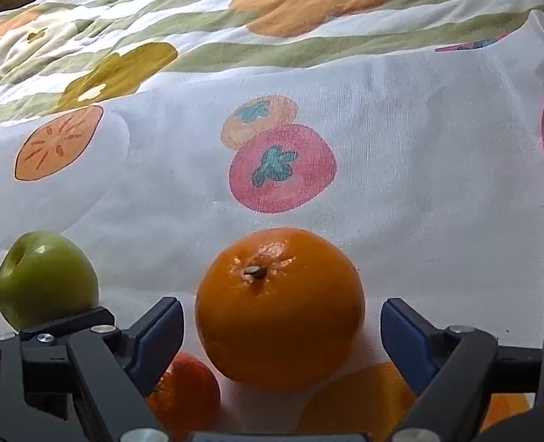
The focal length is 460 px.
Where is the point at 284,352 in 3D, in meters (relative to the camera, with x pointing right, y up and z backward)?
(0.003, -0.038, -0.129)

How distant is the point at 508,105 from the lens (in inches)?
8.90

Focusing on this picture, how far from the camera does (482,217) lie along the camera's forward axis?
0.636 feet

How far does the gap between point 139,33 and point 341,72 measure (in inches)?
25.83

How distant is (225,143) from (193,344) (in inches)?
4.95

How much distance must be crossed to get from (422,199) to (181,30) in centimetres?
69.2

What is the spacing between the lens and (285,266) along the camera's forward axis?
5.26 inches

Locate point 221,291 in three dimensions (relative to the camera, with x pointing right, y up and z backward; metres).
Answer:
(-0.015, -0.021, -0.135)

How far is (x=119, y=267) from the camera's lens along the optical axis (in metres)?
0.23

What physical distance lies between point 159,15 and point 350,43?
0.43 meters

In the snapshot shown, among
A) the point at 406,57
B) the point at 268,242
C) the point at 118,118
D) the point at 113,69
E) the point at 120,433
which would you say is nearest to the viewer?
the point at 120,433

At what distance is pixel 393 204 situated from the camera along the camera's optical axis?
213 millimetres

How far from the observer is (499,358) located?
83 mm

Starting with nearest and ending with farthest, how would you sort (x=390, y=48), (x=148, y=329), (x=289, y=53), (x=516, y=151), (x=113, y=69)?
1. (x=148, y=329)
2. (x=516, y=151)
3. (x=390, y=48)
4. (x=289, y=53)
5. (x=113, y=69)

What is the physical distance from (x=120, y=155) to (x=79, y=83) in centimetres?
62.1

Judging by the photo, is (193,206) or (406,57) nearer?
(193,206)

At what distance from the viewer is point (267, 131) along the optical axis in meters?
0.27

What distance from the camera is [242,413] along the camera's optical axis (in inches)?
6.74

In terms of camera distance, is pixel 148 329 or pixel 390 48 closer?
pixel 148 329

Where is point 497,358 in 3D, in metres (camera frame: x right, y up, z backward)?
(0.045, -0.028, -0.083)

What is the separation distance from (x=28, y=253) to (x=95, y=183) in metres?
0.10

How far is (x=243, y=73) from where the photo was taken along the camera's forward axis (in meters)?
0.63

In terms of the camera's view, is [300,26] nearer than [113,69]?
Yes
